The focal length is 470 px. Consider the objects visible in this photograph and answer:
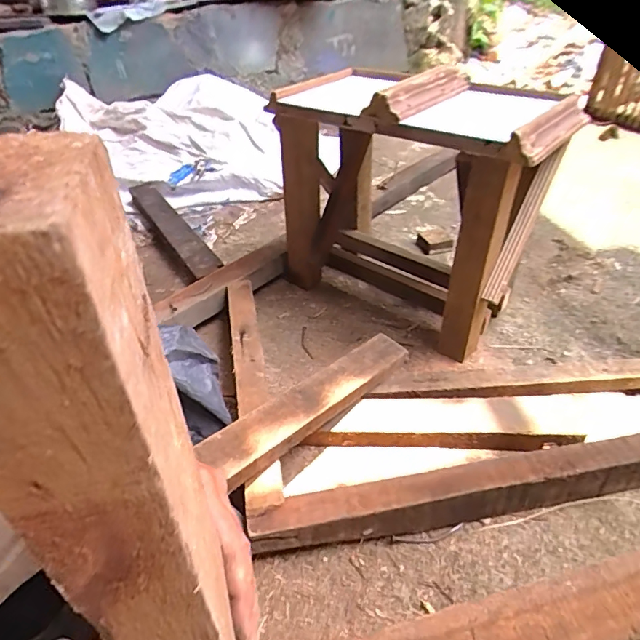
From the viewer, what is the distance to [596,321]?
73.3 cm

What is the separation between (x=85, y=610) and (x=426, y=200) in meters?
1.083

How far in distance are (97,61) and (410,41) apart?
3.204 feet

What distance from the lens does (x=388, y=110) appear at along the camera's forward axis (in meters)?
0.557

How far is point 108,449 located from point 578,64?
7.628 feet

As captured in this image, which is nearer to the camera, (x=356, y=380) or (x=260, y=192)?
(x=356, y=380)

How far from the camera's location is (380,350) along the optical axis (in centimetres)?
59.9

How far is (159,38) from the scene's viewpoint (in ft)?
4.375

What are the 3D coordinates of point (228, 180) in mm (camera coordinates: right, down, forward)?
(-222, -336, 1139)

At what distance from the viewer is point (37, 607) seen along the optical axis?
38.2cm

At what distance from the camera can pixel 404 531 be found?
1.510 feet

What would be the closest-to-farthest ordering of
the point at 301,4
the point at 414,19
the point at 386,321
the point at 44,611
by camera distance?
the point at 44,611 → the point at 386,321 → the point at 301,4 → the point at 414,19

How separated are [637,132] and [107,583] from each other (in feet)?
5.926

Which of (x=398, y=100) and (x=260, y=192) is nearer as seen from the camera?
(x=398, y=100)

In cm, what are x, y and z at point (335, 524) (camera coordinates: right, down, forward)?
(1.4, 18.9, 43.6)

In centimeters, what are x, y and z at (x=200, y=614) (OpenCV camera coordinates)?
(-4.3, 10.5, 16.8)

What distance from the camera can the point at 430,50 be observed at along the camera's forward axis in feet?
4.932

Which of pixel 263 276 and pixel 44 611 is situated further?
pixel 263 276

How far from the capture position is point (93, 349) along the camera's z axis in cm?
9.5

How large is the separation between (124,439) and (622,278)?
91.8 cm

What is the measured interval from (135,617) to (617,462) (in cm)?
46.9

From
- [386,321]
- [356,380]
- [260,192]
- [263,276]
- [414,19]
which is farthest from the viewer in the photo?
[414,19]

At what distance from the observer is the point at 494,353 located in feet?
2.219
